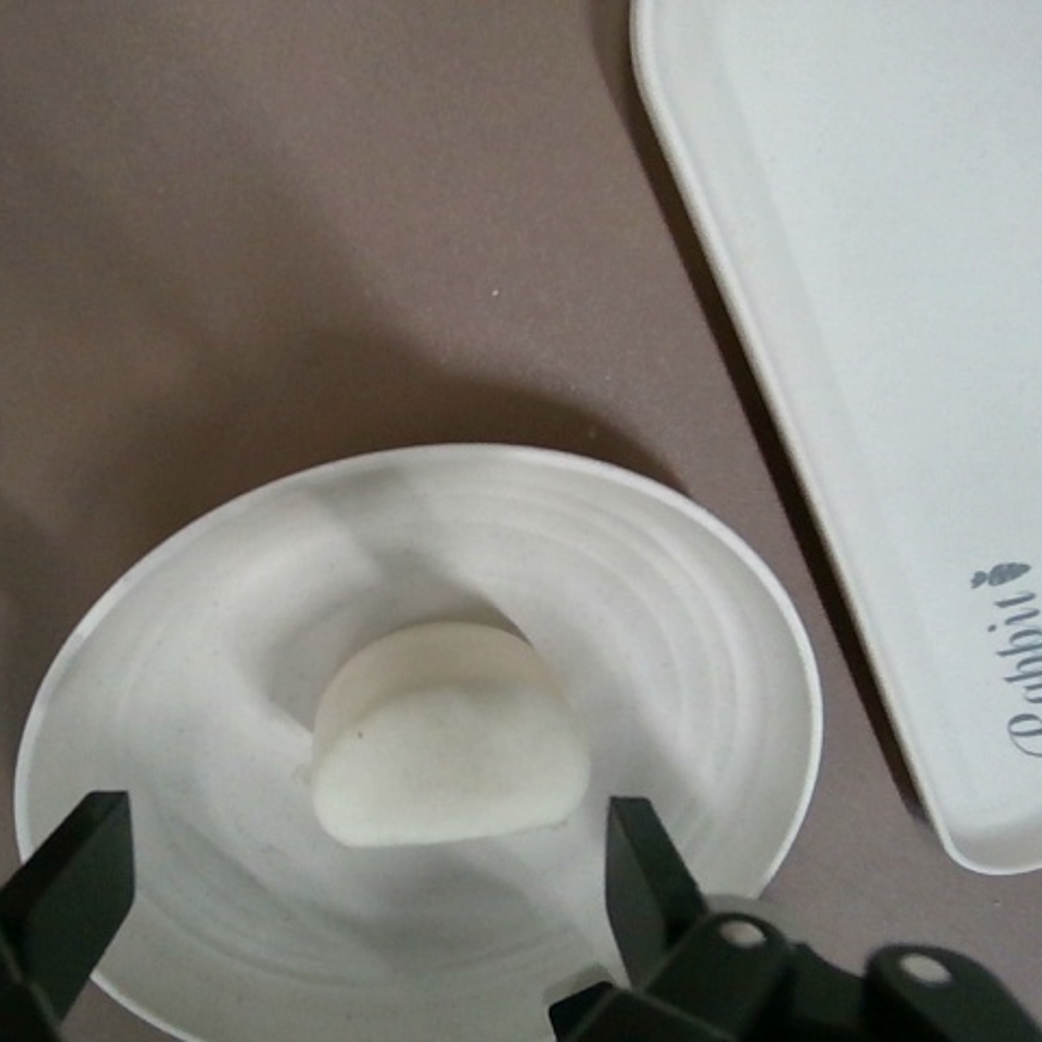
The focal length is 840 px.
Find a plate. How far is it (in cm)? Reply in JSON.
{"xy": [268, 932], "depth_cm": 24.2}
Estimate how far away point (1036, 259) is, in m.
0.19
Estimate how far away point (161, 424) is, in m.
0.18
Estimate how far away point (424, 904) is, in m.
0.26
